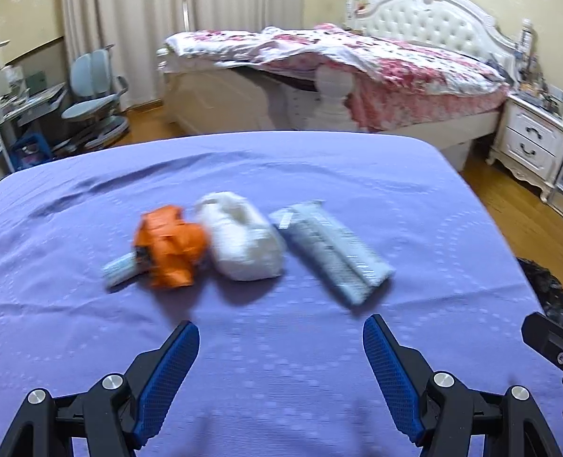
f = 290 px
**Question:** What's the straight distance from the spot at pixel x=100, y=369 over to the grey wrapper @ x=330, y=256?
a: 0.039 m b: 0.079 m c: 0.317 m d: 0.158 m
**Answer:** d

**Question:** What's the straight distance from the spot at pixel x=94, y=306 over to the spot at pixel x=274, y=384?
a: 0.019 m b: 0.036 m c: 0.134 m d: 0.069 m
**Answer:** c

**Question:** What's the straight distance from the spot at pixel x=467, y=396 over to the spot at pixel x=463, y=151?
a: 5.210 m b: 1.744 m c: 3.014 m d: 9.006 m
**Answer:** b

**Question:** What's the straight distance from the spot at pixel x=41, y=242 over to the spot at pixel x=84, y=80?
a: 2.350 m b: 3.924 m
**Answer:** a

**Question:** the grey wrapper @ x=330, y=256 further than 0.09 m from cam
a: Yes b: No
**Answer:** a

